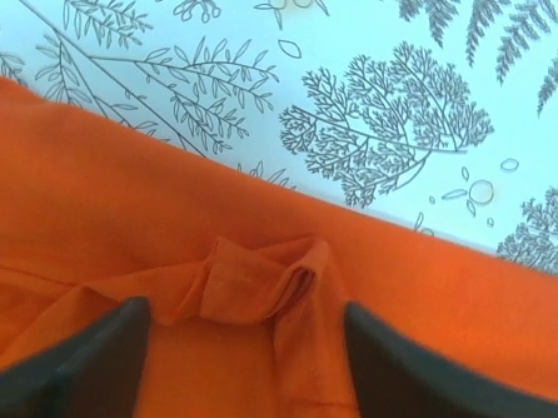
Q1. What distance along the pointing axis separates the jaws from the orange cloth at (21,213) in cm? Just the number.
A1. 3.5

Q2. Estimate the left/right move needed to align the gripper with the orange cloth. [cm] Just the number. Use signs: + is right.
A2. -7.6

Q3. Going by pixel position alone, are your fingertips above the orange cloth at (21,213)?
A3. no

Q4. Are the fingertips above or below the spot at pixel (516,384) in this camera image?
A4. above

